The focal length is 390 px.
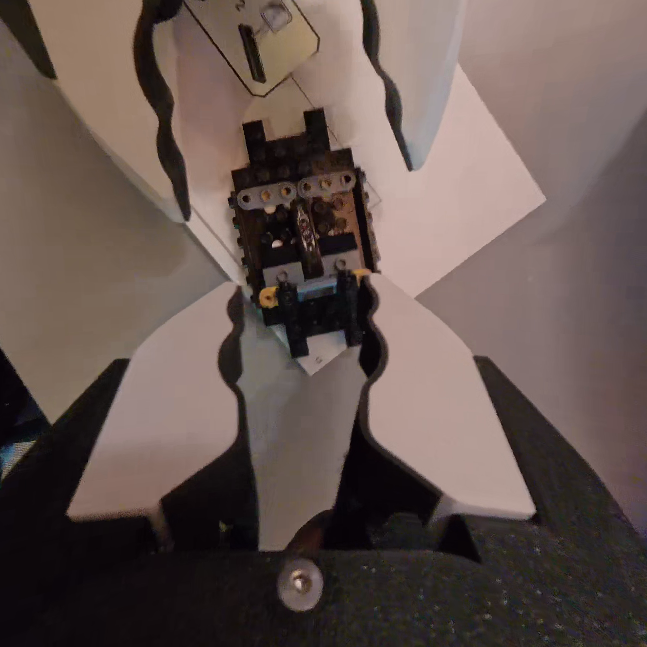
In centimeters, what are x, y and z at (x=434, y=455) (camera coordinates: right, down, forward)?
(2.0, 2.3, 7.1)

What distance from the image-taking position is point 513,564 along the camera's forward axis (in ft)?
0.188

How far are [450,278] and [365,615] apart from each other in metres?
0.151

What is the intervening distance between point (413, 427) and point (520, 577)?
0.089 feet

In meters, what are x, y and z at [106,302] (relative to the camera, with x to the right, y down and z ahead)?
(-0.096, -0.009, 0.169)

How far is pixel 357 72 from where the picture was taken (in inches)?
6.22

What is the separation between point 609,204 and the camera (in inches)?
6.97

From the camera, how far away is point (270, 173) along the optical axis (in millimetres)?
155

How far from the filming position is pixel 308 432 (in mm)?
189

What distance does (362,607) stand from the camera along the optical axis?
0.049 m

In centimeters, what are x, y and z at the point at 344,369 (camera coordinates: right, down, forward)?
(0.9, 2.1, 18.4)

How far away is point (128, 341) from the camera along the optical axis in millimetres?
174

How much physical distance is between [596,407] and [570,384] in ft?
0.061

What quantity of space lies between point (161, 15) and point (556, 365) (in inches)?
8.25

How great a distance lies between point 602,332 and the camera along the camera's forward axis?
0.189 meters

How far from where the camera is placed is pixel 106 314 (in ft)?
0.559
